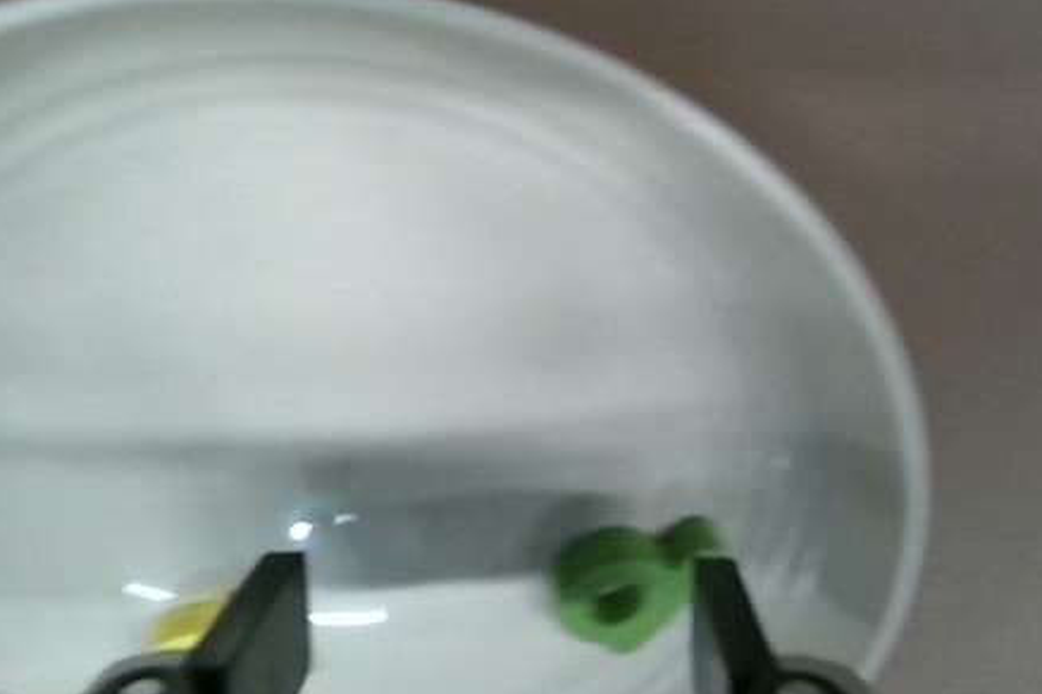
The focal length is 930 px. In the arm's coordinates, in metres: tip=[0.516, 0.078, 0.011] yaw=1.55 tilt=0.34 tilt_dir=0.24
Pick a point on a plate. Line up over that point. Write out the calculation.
Plate: pixel (273, 284)
Going straight down, the gripper lands at: (502, 545)
Gap right in the image ≈ -0.035 m
Gap up in the image ≈ 0.058 m
Image right, in the arm's axes = (cos(yaw), sin(yaw)) = (cos(1.55), sin(1.55)) = (0.021, 1.000)
Image up, in the arm's axes = (-sin(yaw), cos(yaw)) = (-1.000, 0.021)
Move = gap right * image right + gap up * image up = -0.035 * (0.021, 1.000) + 0.058 * (-1.000, 0.021) = (-0.059, -0.034) m
New position = tip + move = (0.516, 0.078) + (-0.059, -0.034) = (0.457, 0.044) m
Distance to move = sqrt((-0.059)^2 + (-0.034)^2) = 0.068 m
Lined up before the move (within 0.02 m)? 0.068 >= 0.02, so no
